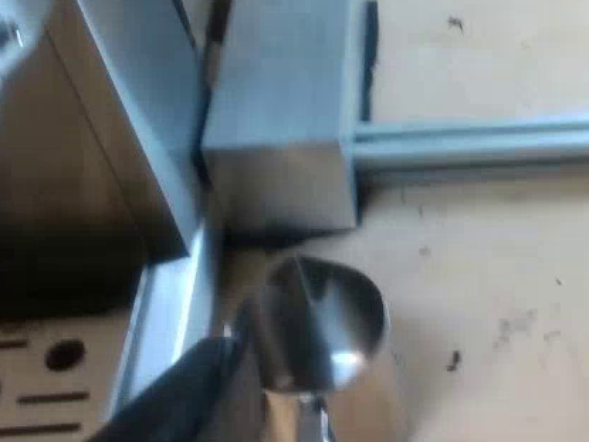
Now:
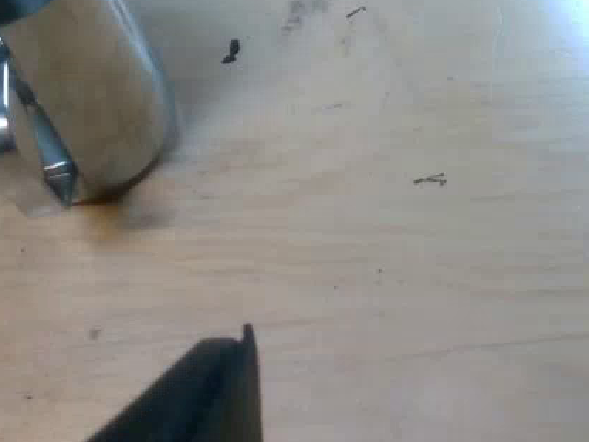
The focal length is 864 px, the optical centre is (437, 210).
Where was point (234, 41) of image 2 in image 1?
[456, 353]
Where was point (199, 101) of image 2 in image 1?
[427, 402]
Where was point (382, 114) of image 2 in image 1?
[567, 431]
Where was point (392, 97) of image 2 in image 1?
[575, 416]
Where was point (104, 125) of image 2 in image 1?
[369, 438]
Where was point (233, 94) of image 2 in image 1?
[453, 399]
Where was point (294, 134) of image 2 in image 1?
[498, 440]
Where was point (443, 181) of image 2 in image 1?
out of view
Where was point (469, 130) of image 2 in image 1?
out of view
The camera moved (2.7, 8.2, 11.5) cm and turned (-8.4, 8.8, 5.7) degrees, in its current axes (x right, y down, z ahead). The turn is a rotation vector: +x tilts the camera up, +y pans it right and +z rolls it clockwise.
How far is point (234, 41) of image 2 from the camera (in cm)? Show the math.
Match in image 1: (456, 353)
Lens distortion: small
Without the rotation = (456, 353) rotated by (8.4, -8.8, -5.7) degrees = (331, 230)
Shift in y = 230 − 41 = 189 px
Pixels from centre = 230 − 210 = 20 px
Depth = (focal length × move down − pixels from centre × move ahead) ÷ shift = (864 × 8.2 − 20 × 11.5) ÷ 189 = (7084.8 − 230) ÷ 189 = 6854.8 ÷ 189 = 36.3 cm
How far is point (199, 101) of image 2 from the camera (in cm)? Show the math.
Match in image 1: (427, 402)
Lens distortion: small
Without the rotation = (427, 402) rotated by (8.4, -8.8, -5.7) degrees = (307, 280)
Shift in y = 280 − 101 = 179 px
Pixels from centre = 280 − 210 = 70 px
Depth = (focal length × move down − pixels from centre × move ahead) ÷ shift = (864 × 8.2 − 70 × 11.5) ÷ 179 = (7084.8 − 805) ÷ 179 = 6279.8 ÷ 179 = 35.1 cm
